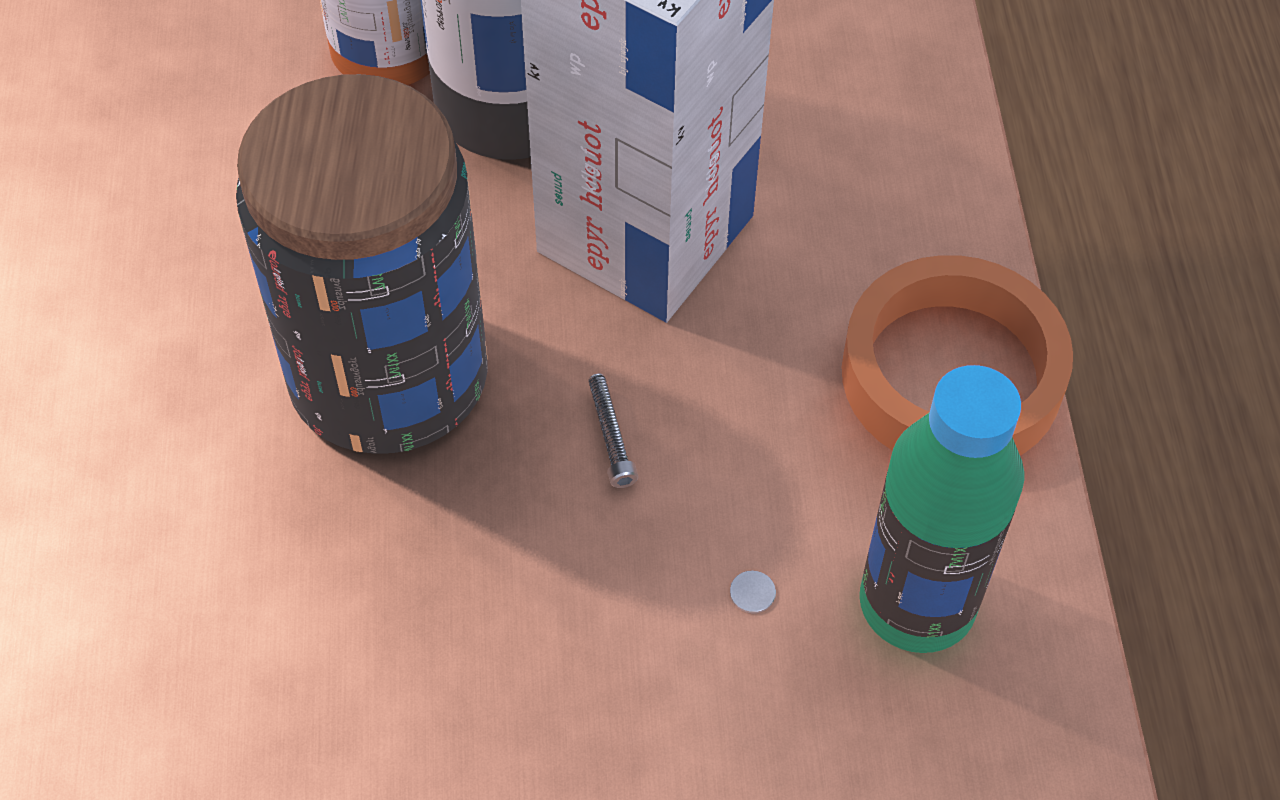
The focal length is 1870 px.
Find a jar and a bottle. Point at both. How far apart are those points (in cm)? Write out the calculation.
Jar: at (365, 260), depth ≈ 69.5 cm
Bottle: at (944, 513), depth ≈ 66.9 cm
Offset in the image plane ≈ 23.1 cm
Depth offset = 69.5 - 66.9 = 2.6 cm
Straight-line distance = sqrt(offset in the image plane^2 + depth offset^2) = sqrt(23.1^2 + 2.6^2) = 23.2 cm
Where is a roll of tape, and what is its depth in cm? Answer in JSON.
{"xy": [960, 291], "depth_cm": 84.4}
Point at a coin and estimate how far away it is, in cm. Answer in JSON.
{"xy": [752, 591], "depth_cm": 77.3}
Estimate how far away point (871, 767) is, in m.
0.734
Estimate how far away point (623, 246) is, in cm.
82.0
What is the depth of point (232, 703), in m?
0.746
